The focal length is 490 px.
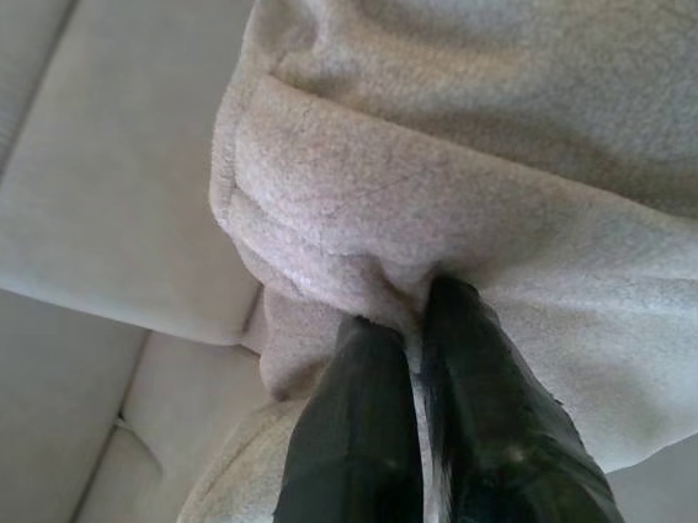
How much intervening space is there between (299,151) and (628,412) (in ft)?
0.398

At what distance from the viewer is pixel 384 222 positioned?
7.0 cm

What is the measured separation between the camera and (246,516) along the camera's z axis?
10.0 cm

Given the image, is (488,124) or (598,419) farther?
(598,419)

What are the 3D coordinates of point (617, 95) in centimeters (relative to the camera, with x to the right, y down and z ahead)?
(4.0, -2.5, 7.2)

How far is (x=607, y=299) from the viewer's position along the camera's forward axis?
0.095 metres

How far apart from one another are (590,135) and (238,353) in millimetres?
874

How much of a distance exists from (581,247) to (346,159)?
4.0 cm

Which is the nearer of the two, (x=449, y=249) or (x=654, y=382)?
(x=449, y=249)

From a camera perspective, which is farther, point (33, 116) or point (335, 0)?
point (33, 116)

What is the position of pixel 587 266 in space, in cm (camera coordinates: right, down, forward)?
(4.0, 0.1, 8.2)

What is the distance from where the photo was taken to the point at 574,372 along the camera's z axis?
0.399 ft

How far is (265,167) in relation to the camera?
0.242 ft

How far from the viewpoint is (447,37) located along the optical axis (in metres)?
0.075

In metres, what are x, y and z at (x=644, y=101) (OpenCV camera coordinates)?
(0.044, -0.024, 0.072)

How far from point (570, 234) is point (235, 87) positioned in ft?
0.194

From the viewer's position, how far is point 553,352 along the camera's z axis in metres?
0.115

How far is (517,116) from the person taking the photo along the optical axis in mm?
74

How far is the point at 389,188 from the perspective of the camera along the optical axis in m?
0.068

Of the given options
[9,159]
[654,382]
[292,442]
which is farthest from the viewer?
[9,159]

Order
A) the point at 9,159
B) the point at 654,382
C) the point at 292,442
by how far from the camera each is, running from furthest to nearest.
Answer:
the point at 9,159 > the point at 654,382 > the point at 292,442

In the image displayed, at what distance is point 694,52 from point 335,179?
0.053 m
